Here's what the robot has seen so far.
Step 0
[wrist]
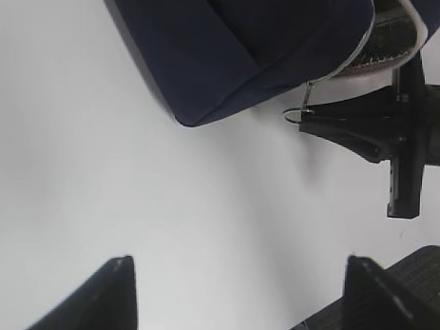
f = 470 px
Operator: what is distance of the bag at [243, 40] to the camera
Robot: approximately 29.9 centimeters
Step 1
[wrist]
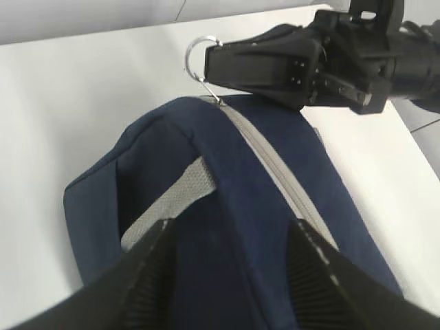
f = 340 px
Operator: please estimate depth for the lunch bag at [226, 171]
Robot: approximately 17.5 centimeters
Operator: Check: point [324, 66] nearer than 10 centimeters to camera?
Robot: nope
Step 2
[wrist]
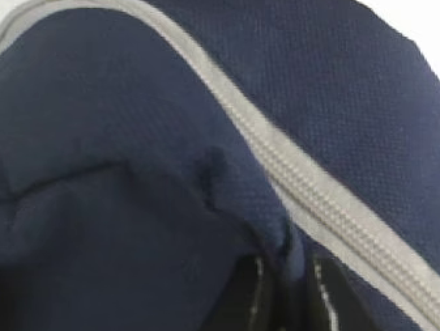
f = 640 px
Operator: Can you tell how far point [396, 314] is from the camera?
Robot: approximately 12.3 centimeters
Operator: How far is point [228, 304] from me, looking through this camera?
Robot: approximately 9.9 centimeters
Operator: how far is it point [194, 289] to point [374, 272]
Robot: approximately 3.5 centimeters
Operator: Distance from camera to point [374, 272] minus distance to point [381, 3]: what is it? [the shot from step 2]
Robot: approximately -42.8 centimeters
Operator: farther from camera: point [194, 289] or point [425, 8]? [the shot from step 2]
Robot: point [425, 8]
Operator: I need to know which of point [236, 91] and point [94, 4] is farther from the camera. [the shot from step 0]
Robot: point [94, 4]
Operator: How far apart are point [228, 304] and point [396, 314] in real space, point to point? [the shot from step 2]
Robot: approximately 4.2 centimeters
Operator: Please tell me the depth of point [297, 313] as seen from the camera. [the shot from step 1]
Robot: approximately 10.5 centimeters
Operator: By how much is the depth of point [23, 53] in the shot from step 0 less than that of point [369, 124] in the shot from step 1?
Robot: 27.0 centimeters
